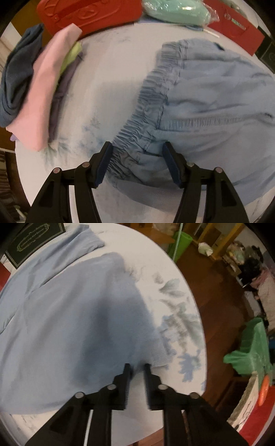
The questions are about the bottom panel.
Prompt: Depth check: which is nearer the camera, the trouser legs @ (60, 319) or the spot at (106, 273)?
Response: trouser legs @ (60, 319)

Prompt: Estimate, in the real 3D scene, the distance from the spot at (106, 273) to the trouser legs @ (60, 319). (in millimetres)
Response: 109

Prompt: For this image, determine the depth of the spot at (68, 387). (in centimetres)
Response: 12.5

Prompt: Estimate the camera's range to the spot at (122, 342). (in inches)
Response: 5.7

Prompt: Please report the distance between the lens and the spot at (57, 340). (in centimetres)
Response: 12.7

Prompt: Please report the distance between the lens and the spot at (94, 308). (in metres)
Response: 0.144

